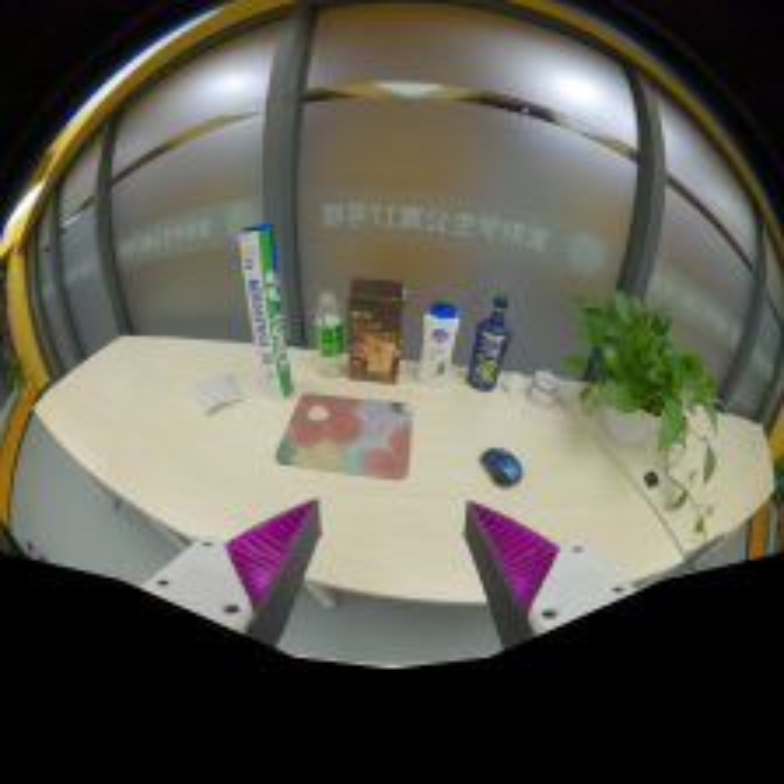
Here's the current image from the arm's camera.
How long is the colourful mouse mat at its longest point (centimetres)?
25.3

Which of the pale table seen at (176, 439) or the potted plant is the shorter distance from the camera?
potted plant

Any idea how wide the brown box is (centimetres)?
10.8

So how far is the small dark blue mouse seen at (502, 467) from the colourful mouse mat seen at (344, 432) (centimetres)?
31.6

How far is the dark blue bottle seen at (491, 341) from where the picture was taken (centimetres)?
65.7

